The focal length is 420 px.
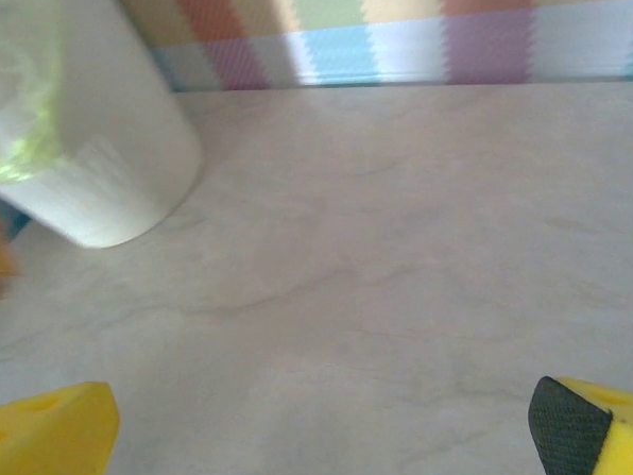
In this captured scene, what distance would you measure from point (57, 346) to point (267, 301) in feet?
0.830

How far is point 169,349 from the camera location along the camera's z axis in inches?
15.93

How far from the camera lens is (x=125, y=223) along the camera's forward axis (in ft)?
1.629

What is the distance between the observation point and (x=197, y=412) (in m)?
0.356

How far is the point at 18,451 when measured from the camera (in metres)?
0.065

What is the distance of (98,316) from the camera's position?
463 mm

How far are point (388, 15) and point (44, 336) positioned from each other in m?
0.533

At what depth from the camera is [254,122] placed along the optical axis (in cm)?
58.1

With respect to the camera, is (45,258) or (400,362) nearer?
(400,362)

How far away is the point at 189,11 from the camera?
0.567 metres

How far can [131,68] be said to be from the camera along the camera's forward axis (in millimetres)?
437

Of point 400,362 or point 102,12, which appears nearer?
point 400,362

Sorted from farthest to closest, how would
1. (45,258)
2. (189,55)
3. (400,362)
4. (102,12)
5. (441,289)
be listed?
(189,55)
(45,258)
(102,12)
(441,289)
(400,362)

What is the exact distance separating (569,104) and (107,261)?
21.48 inches

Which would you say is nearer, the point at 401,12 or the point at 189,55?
the point at 401,12

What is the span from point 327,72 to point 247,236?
0.259 meters

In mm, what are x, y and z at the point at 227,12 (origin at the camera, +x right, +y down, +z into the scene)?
(-116, -293, 545)

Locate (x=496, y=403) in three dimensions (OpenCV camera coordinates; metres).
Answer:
(0.126, 0.116, 0.287)

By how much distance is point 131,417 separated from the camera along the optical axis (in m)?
0.375

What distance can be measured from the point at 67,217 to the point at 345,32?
1.277ft

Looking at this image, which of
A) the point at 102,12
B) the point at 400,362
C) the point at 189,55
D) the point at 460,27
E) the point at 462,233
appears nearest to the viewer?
the point at 400,362

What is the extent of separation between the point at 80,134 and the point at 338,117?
289mm

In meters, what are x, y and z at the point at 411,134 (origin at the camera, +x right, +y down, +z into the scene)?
(0.106, -0.115, 0.466)
